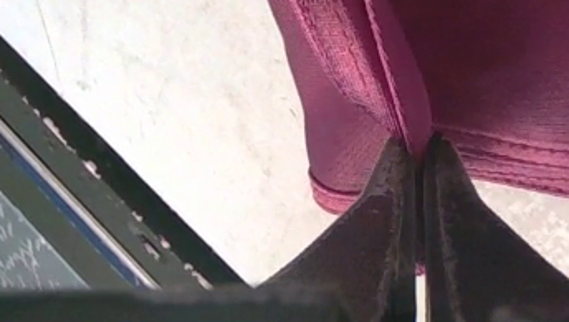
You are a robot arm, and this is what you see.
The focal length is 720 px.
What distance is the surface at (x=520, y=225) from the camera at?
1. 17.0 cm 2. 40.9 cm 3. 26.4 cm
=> 1. 17.0 cm
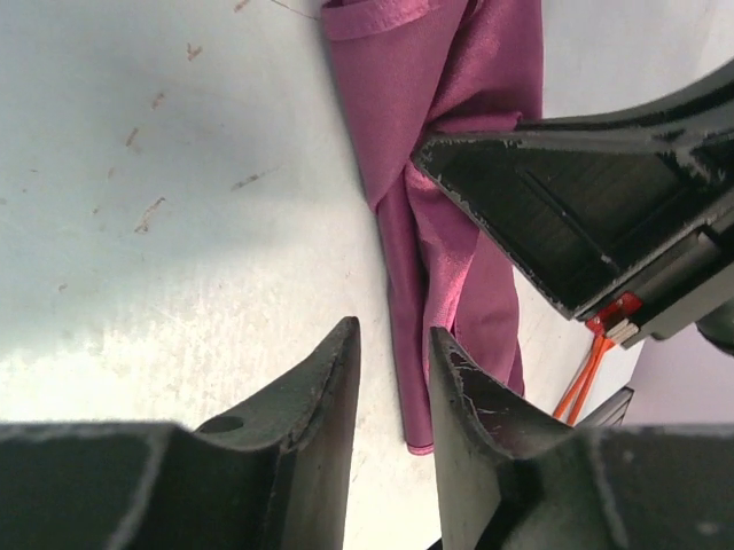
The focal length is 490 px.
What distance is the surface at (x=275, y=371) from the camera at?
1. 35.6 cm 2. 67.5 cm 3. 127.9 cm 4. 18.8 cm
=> 4. 18.8 cm
